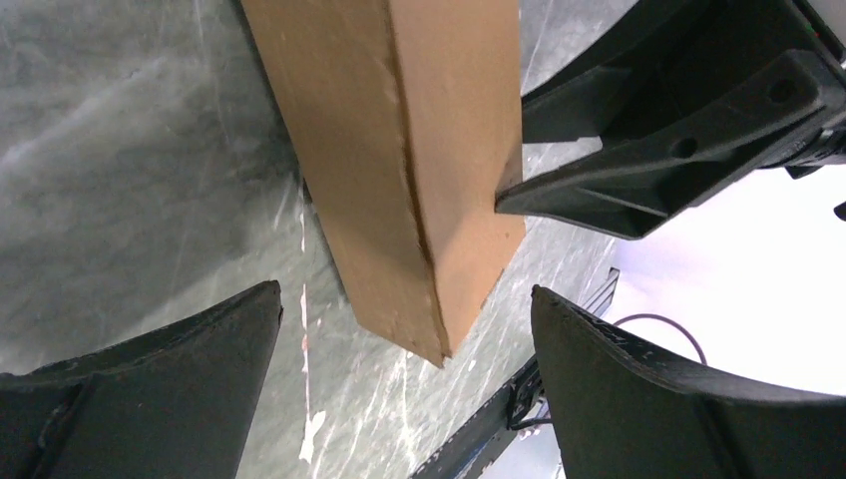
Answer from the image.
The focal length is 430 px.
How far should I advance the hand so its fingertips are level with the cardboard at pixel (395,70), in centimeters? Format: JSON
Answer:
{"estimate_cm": 3.3}
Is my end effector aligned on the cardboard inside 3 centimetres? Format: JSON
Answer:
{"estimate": false}
